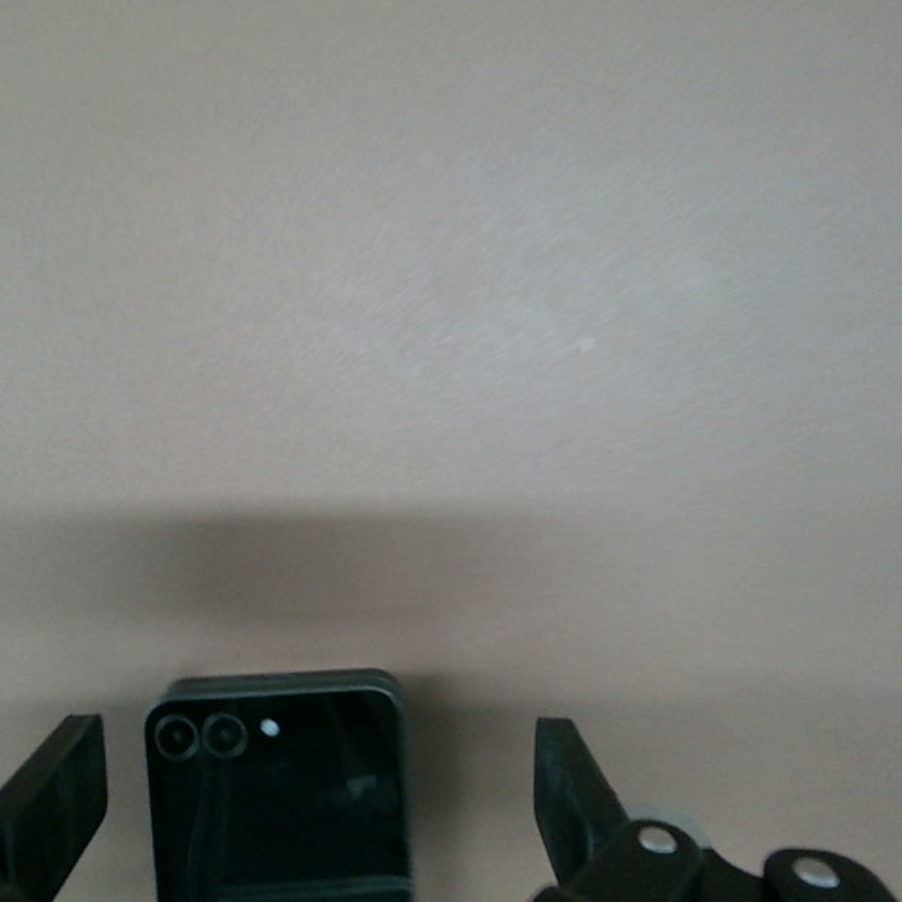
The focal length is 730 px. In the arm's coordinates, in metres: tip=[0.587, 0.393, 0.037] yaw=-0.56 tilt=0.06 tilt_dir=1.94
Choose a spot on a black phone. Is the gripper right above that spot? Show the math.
Black phone: at (275, 769)
Where the gripper would land: (330, 698)
Offset right in the image ≈ -0.014 m
Offset up in the image ≈ -0.018 m
Image right, in the arm's axes = (cos(yaw), sin(yaw)) = (cos(-0.56), sin(-0.56)) = (0.847, -0.531)
Image up, in the arm's axes = (-sin(yaw), cos(yaw)) = (0.531, 0.847)
Move = offset right × image right + offset up × image up = -0.014 × (0.847, -0.531) + (-0.018) × (0.531, 0.847) = (-0.021, -0.008) m
Target = tip + move = (0.587, 0.393) + (-0.021, -0.008) = (0.566, 0.385) m
Length of the move = √((-0.021)² + (-0.008)²) = 0.022 m
Lined up (within 0.02 m)? 0.022 ≥ 0.02, so no
